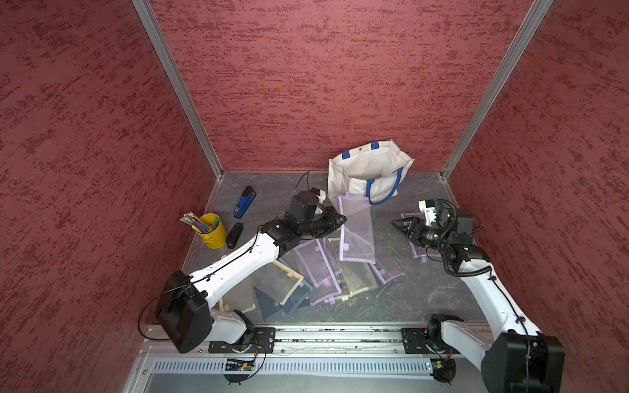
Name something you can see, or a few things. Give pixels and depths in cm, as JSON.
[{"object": "dark blue mesh pouch", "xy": [271, 309], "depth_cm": 81.0}, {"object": "beige trim mesh pouch", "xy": [284, 281], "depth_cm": 84.8}]
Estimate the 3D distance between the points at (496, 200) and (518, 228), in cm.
13.9
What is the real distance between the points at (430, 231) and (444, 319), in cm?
24.3
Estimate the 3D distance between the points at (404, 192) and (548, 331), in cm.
67.2
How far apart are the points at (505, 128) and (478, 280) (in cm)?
65.3
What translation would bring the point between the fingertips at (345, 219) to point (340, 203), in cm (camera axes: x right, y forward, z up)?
-1.4, 2.2, 5.3
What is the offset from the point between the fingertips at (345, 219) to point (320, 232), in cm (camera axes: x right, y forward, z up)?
-7.9, -8.6, -2.6
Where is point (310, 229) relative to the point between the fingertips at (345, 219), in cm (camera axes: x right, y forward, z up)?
-10.8, -12.2, -1.3
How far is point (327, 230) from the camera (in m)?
0.683
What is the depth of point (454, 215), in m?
0.620
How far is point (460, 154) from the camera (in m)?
1.145
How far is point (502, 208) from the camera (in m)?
0.883
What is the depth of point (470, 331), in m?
0.585
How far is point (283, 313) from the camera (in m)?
0.797
